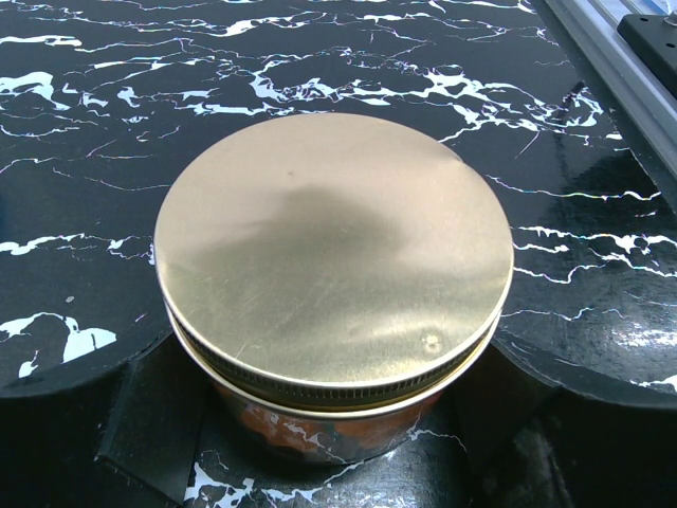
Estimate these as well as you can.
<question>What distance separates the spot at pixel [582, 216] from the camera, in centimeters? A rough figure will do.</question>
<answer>19 cm</answer>
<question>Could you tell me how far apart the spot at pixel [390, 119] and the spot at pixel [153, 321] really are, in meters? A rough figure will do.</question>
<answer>0.16 m</answer>
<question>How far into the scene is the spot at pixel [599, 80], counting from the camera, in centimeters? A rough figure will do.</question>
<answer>27 cm</answer>
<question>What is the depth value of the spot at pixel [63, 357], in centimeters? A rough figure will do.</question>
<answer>14 cm</answer>
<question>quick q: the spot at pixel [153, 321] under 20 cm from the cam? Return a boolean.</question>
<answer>true</answer>
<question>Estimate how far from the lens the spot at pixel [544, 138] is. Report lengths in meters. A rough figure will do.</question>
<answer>0.23 m</answer>
